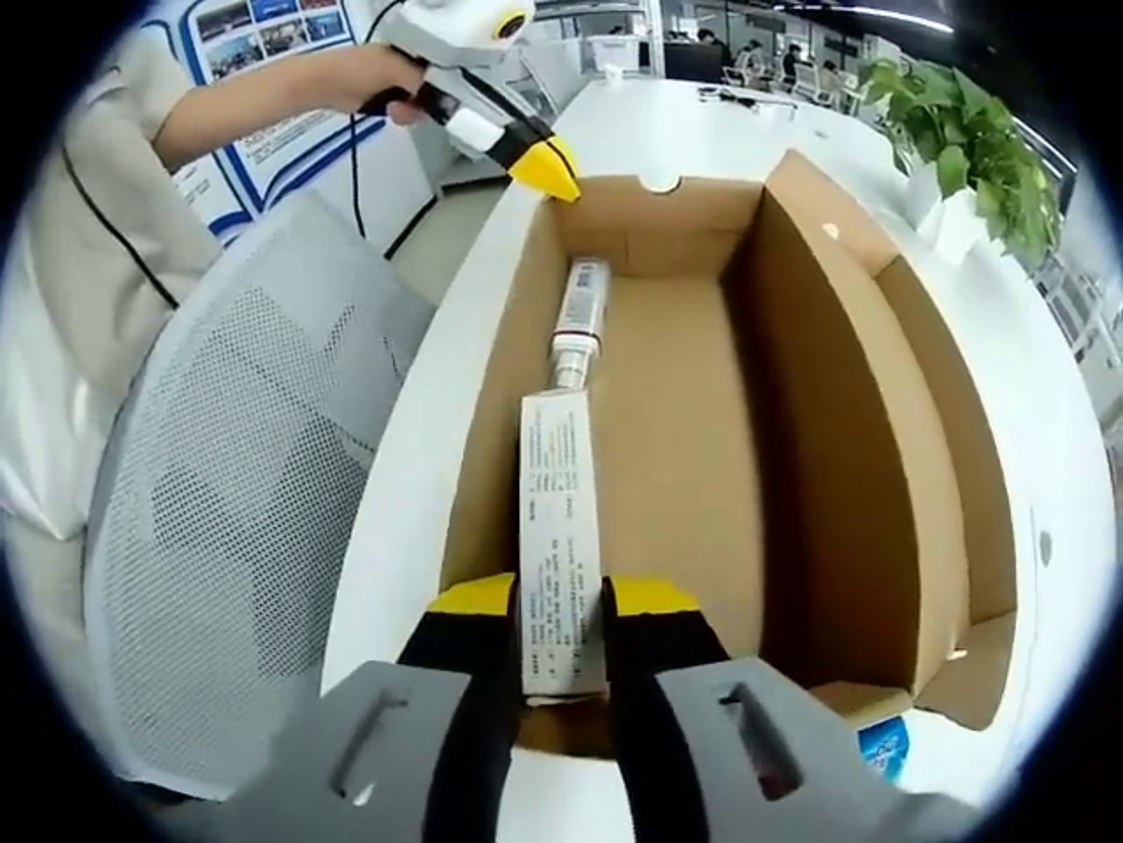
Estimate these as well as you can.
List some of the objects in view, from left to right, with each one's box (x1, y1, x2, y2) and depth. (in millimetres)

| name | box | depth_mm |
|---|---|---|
| open cardboard box | [442, 153, 1016, 729] | 176 |
| white tube | [551, 258, 611, 390] | 213 |

